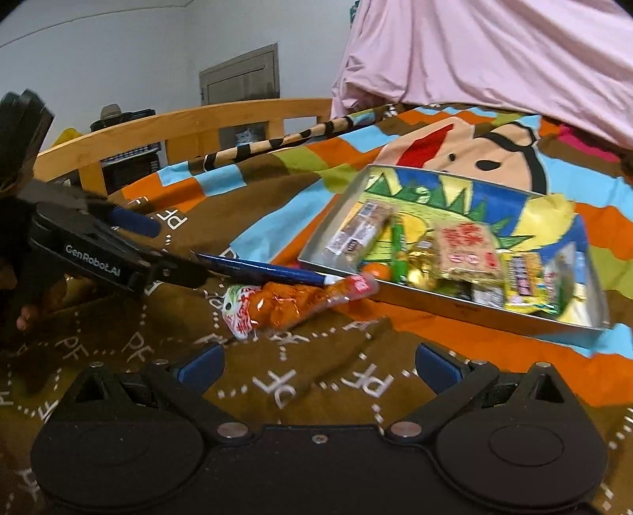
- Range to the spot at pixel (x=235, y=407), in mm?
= 173
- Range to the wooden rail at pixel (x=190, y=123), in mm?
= 508
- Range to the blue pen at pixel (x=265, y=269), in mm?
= 286
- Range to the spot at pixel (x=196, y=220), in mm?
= 325
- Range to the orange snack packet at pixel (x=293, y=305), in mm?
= 262
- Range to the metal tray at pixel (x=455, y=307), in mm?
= 261
